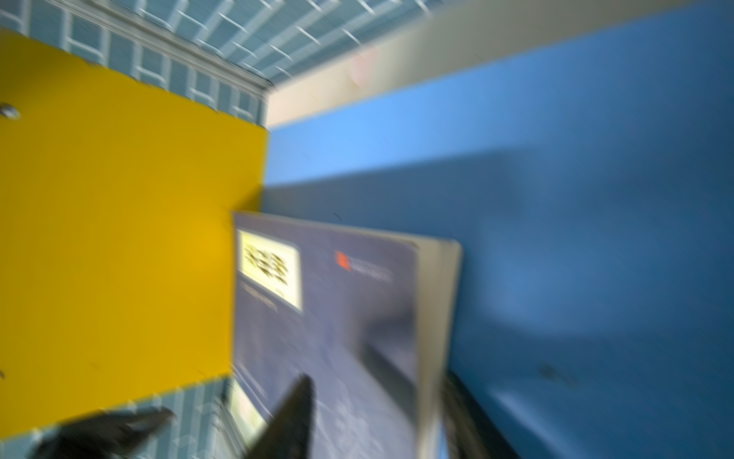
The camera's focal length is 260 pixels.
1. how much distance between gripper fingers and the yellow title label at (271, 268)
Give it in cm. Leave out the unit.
10.0
